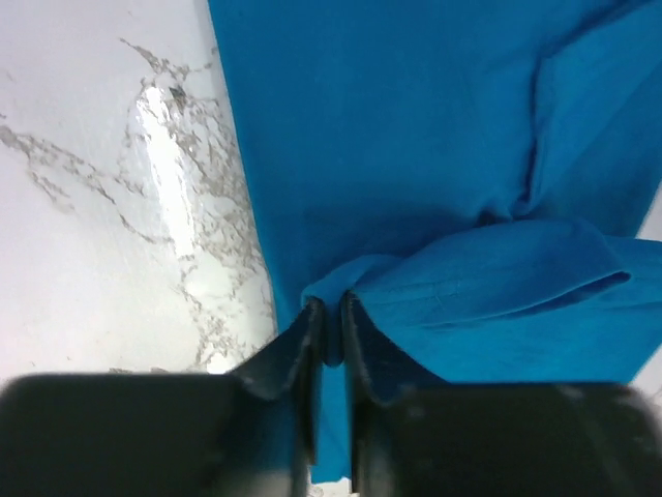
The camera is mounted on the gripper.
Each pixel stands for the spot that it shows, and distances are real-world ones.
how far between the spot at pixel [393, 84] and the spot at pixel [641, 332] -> Around 18.3 cm, point to point.
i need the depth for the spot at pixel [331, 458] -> Approximately 23.4 cm.
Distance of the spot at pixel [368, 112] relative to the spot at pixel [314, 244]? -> Around 6.0 cm, point to point.
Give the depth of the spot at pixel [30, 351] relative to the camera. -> It's about 18.5 cm away.
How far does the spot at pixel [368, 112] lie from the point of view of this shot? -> Maybe 15.5 cm.
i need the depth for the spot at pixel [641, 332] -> Depth: 21.0 cm.
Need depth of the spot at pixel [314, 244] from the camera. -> 17.9 cm from the camera.
